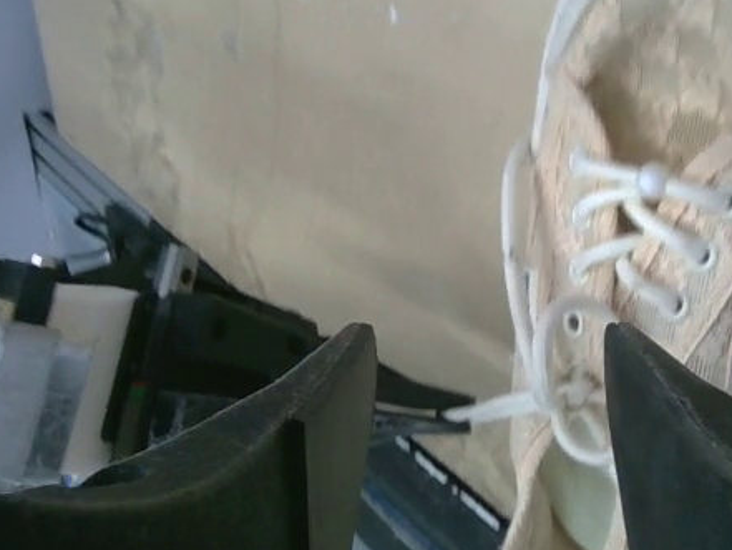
The distance from the camera to the surface at (183,83) is 502 millimeters.
The surface at (279,90) is at a depth of 414 millimeters.
Measured from the camera, the farther of the surface at (57,236) and the surface at (190,338) is the surface at (57,236).
In camera coordinates, the surface at (724,293) has a depth of 177 millimeters.
Along the optical axis, the surface at (45,42) is offset behind the surface at (596,45) by 498 millimeters.
The segment joining the surface at (190,338) and the surface at (279,90) has a length of 205 millimeters.
